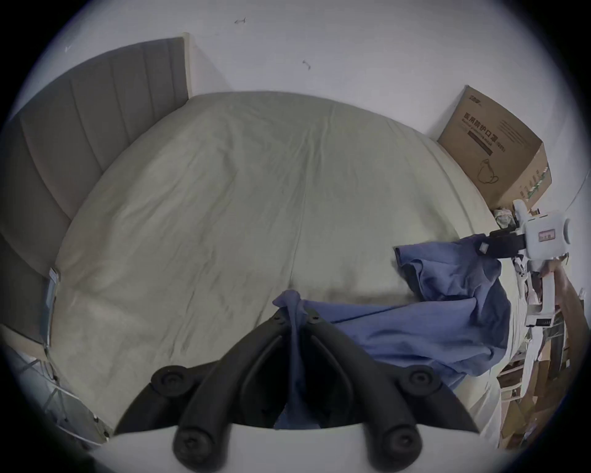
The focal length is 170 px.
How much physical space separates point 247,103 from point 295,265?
0.632 metres

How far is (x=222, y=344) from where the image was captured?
0.151 meters

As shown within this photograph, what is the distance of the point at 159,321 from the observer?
0.148 m

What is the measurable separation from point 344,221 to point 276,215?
0.101 metres

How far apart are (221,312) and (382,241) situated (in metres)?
0.242

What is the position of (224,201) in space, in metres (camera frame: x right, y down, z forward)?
(-0.107, -0.054, 0.247)

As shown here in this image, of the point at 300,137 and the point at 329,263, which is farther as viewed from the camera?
the point at 300,137

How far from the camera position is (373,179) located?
0.333m

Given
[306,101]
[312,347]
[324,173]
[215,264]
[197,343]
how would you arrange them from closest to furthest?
[312,347] → [197,343] → [215,264] → [324,173] → [306,101]

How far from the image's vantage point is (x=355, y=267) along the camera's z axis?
22.1cm

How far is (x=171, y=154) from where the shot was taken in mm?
302

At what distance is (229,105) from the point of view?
1.611 ft

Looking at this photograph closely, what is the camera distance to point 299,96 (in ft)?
2.111

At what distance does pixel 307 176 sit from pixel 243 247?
0.172 metres

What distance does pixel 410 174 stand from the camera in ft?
1.275

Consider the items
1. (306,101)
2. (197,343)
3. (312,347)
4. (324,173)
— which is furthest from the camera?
(306,101)

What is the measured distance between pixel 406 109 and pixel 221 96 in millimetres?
963

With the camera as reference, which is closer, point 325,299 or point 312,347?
point 312,347

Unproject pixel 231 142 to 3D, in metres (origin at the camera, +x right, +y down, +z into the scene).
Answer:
(-0.142, -0.212, 0.338)

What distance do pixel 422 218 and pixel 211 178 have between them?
1.360 feet

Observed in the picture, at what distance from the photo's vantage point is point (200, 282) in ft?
0.597

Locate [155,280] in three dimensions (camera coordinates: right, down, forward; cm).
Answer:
(-17.7, 5.5, 17.1)

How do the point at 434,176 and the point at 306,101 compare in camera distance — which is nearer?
the point at 434,176
